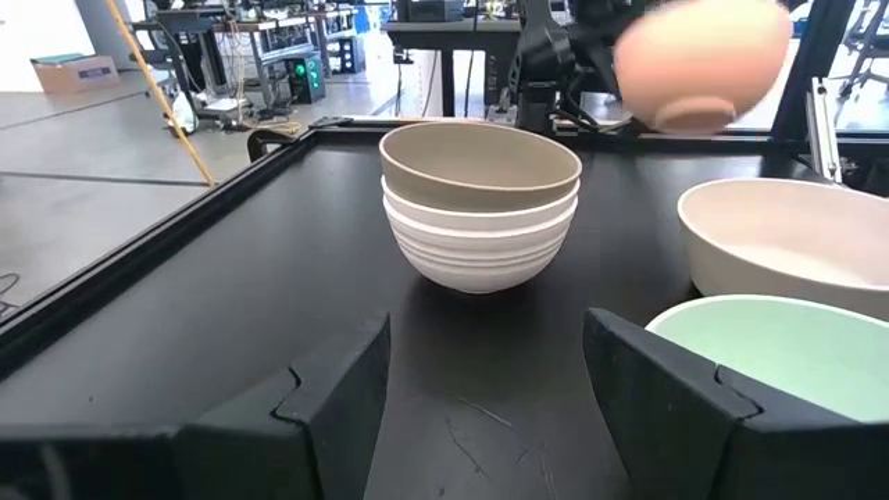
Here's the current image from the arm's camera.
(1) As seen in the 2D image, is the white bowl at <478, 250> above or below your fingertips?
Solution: Above
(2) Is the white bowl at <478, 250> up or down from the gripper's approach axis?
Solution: Down
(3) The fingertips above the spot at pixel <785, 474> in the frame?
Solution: Yes
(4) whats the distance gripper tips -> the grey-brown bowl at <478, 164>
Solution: ~32 centimeters
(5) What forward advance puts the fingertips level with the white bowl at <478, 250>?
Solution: ~20 centimeters
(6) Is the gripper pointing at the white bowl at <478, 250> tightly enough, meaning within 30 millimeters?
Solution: No
